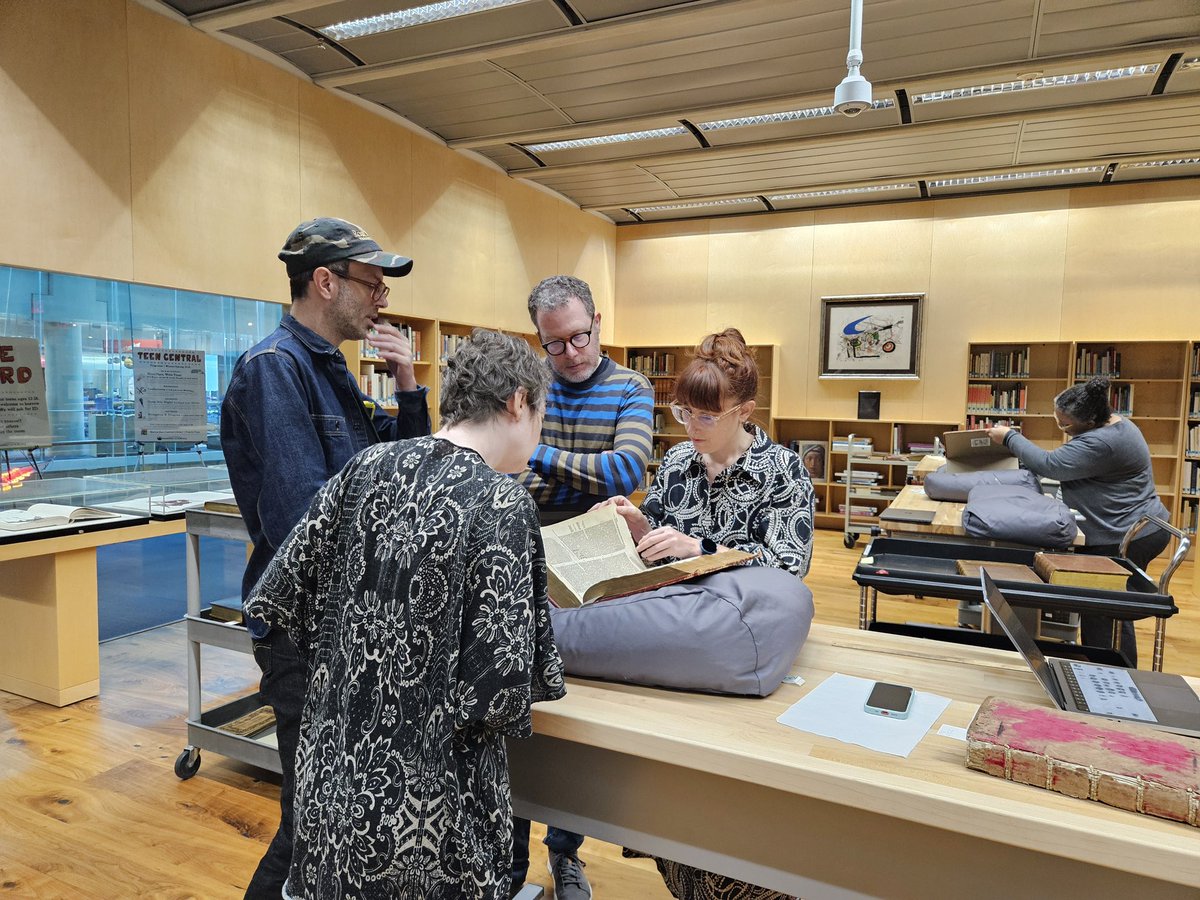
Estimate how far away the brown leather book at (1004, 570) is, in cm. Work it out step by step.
Endpoints: (957, 569), (1037, 575)
Actual span ≈ 25.2 cm
Apparent span = √((1037 − 957)² + (575 − 569)²) = 80 px
Focal length ≈ 750 px
Depth = focal length × actual span ÷ apparent span = 750 × 25.2 ÷ 80 = 236.2 cm
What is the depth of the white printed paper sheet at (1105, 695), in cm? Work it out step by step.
Endpoints: (1066, 662), (1156, 722)
Actual span ≈ 18.0 cm
Apparent span = √((1156 − 1066)² + (722 − 662)²) = 108 px
Depth = focal length × actual span ÷ apparent span = 750 × 18.0 ÷ 108 = 125.0 cm
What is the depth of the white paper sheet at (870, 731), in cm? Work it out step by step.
Endpoints: (777, 719), (950, 701)
Actual span ≈ 28.4 cm
Apparent span = √((950 − 777)² + (719 − 701)²) = 174 px
Depth = focal length × actual span ÷ apparent span = 750 × 28.4 ÷ 174 = 122.4 cm
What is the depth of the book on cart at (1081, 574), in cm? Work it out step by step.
Endpoints: (1033, 564), (1130, 574)
Actual span ≈ 28.6 cm
Apparent span = √((1130 − 1033)² + (574 − 564)²) = 98 px
Depth = focal length × actual span ÷ apparent span = 750 × 28.6 ÷ 98 = 218.9 cm
